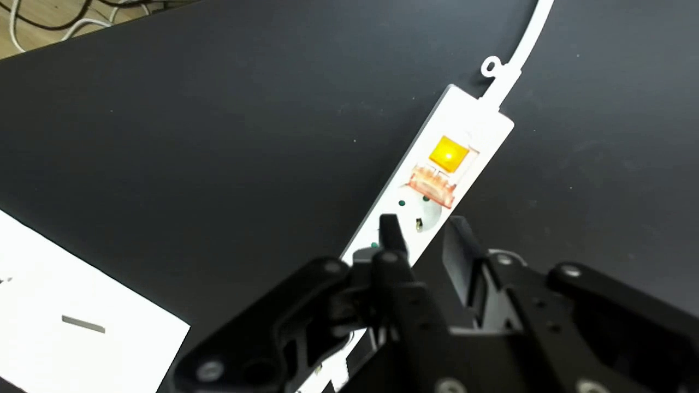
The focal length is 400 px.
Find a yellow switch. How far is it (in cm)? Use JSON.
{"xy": [450, 153], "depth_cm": 28.0}
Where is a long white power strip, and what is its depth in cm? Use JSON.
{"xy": [464, 131], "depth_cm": 27.4}
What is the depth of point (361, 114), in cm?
31.9
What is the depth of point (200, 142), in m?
0.35
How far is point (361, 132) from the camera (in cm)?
32.3
